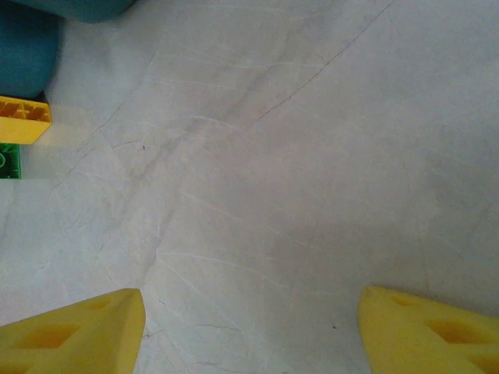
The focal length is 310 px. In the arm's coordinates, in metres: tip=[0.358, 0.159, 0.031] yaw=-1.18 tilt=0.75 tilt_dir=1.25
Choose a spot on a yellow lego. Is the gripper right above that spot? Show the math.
Yellow lego: pixel (25, 118)
Where the gripper would land: (282, 285)
Offset right in the picture ≈ -0.177 m
Offset up in the picture ≈ 0.082 m
Picture right, in the arm's axes = (cos(yaw), sin(yaw)) = (cos(-1.18), sin(-1.18)) = (0.381, -0.925)
Picture up, in the arm's axes = (-sin(yaw), cos(yaw)) = (0.925, 0.381)
Move = offset right · picture right + offset up · picture up = -0.177 · (0.381, -0.925) + 0.082 · (0.925, 0.381) = (0.008, 0.195) m
New position = tip + move = (0.358, 0.159) + (0.008, 0.195) = (0.366, 0.354) m
Length of the move = √(0.008² + 0.195²) = 0.195 m
Lined up (within 0.02 m)? 0.195 ≥ 0.02, so no
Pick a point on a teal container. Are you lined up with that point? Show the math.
Teal container: pixel (28, 30)
Where the gripper would land: (282, 285)
Offset right in the picture ≈ -0.152 m
Offset up in the picture ≈ 0.128 m
Picture right, in the arm's axes = (cos(yaw), sin(yaw)) = (cos(-1.18), sin(-1.18)) = (0.381, -0.925)
Picture up, in the arm's axes = (-sin(yaw), cos(yaw)) = (0.925, 0.381)
Move = offset right · picture right + offset up · picture up = -0.152 · (0.381, -0.925) + 0.128 · (0.925, 0.381) = (0.060, 0.189) m
New position = tip + move = (0.358, 0.159) + (0.060, 0.189) = (0.418, 0.348) m
Length of the move = √(0.060² + 0.189²) = 0.198 m
Lined up (within 0.02 m)? 0.198 ≥ 0.02, so no
